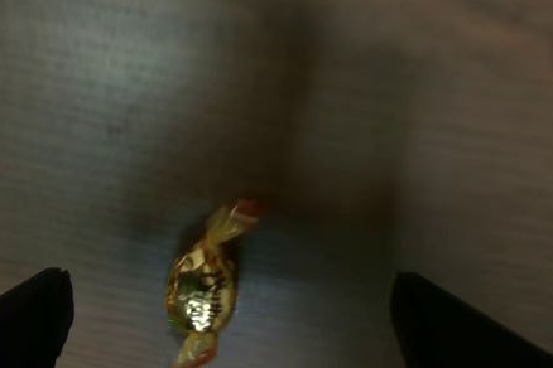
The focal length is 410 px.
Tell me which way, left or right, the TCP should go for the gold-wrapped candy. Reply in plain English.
The gold-wrapped candy? left.
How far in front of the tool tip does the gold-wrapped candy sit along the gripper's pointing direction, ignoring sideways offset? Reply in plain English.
Around 0.9 cm forward.
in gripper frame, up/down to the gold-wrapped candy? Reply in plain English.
Roughly 1.5 cm down.
